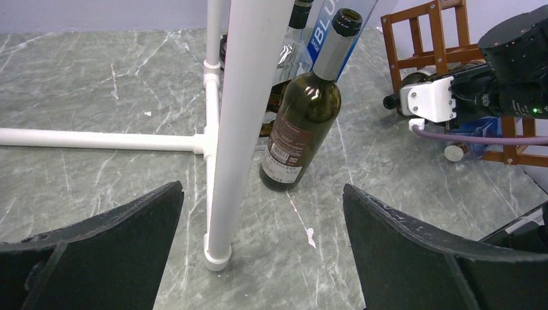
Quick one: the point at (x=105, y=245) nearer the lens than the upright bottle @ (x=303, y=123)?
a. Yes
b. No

a

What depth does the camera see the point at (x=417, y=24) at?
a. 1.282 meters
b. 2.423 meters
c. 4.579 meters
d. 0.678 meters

d

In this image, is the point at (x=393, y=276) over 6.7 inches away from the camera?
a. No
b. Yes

a

